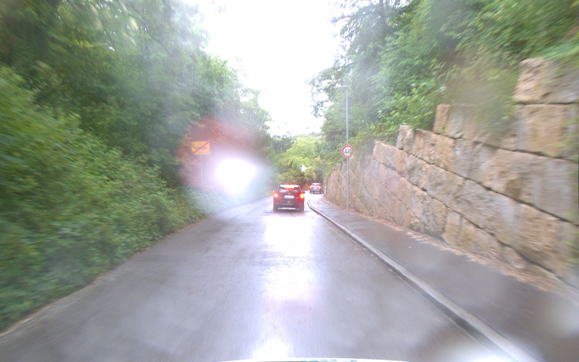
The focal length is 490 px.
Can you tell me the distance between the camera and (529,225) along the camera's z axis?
285 inches

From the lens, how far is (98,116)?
16.3 meters

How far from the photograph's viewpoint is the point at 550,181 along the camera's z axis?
683 centimetres

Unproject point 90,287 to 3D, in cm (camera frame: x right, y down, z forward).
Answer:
(-304, 155, 726)

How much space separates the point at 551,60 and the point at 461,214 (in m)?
3.88

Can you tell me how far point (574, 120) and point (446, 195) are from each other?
4.73m

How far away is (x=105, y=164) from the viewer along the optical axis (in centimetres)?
1226

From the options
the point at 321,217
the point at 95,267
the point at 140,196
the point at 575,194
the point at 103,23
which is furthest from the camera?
the point at 321,217

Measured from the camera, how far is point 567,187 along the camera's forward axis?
6447mm

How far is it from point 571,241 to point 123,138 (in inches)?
524

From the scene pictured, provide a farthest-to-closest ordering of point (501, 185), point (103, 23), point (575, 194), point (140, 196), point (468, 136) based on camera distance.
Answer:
point (140, 196) → point (468, 136) → point (501, 185) → point (575, 194) → point (103, 23)

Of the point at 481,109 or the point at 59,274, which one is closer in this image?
the point at 59,274

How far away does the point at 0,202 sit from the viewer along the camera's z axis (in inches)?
247

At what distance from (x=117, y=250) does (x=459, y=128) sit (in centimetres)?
724

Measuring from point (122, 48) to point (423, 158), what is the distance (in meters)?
8.94

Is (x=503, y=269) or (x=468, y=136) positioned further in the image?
(x=468, y=136)

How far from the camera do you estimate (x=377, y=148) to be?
19.6m

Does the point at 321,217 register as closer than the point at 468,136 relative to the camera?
No

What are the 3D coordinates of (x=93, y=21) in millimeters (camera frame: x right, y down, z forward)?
(-2420, -1799, 5884)

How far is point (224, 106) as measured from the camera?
1049 inches

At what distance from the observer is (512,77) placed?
885 centimetres

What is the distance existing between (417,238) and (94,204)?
713cm

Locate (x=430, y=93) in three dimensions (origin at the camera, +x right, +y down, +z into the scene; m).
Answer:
(3.46, -2.03, 12.35)
